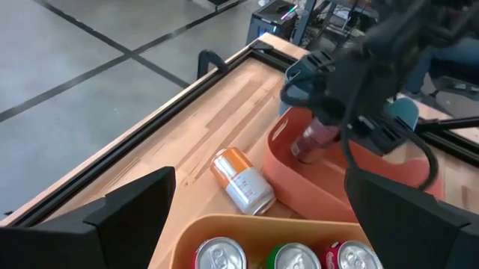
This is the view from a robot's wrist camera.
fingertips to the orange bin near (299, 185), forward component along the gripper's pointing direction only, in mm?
Close to 225 mm.
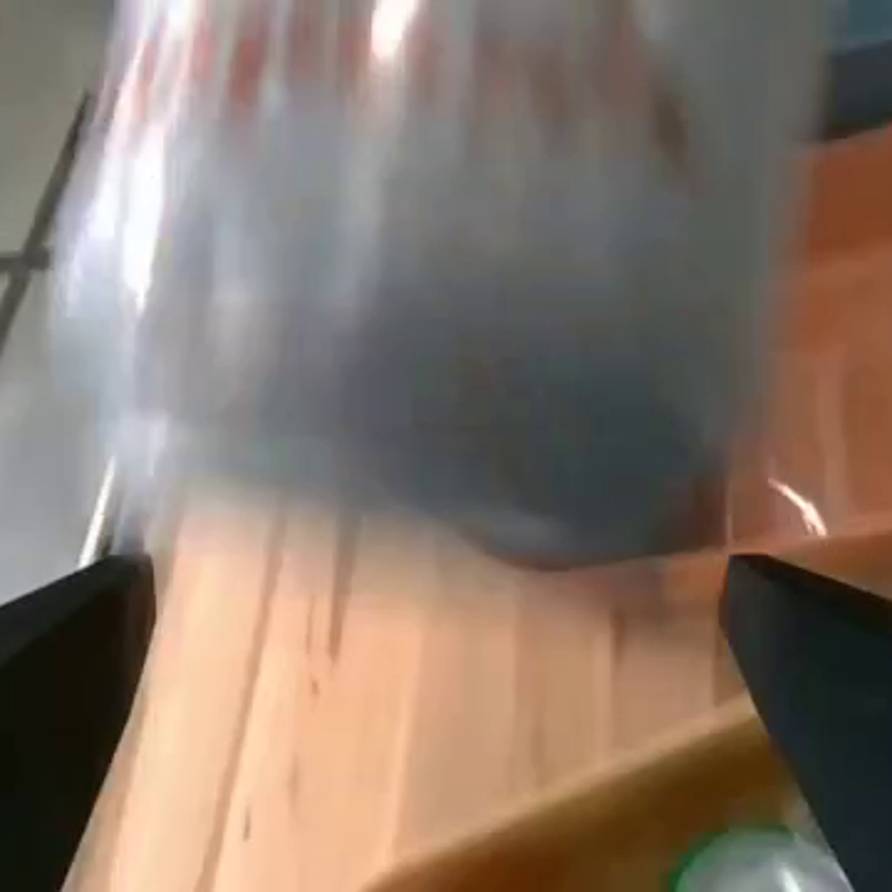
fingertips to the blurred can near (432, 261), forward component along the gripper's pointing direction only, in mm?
Close to 26 mm.
